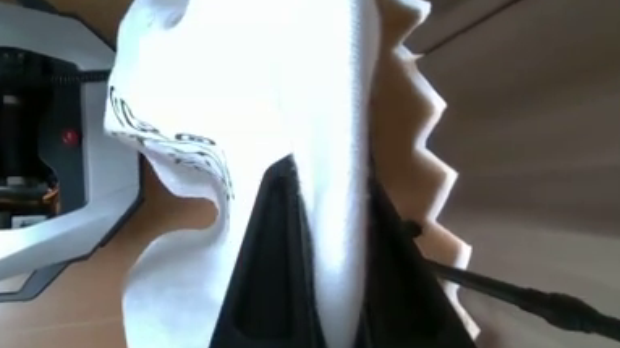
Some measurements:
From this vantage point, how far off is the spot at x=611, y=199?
83.4 centimeters
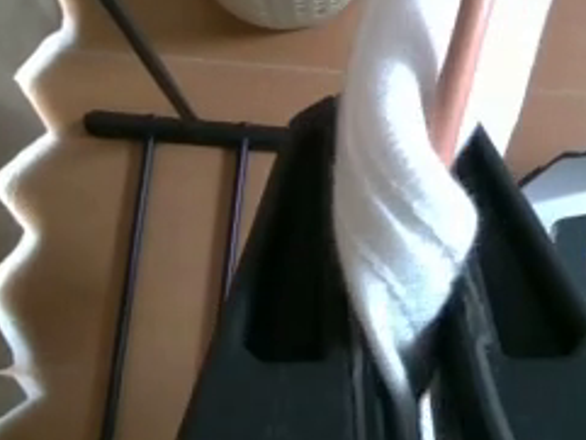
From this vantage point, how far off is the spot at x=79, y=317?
136.6 centimeters
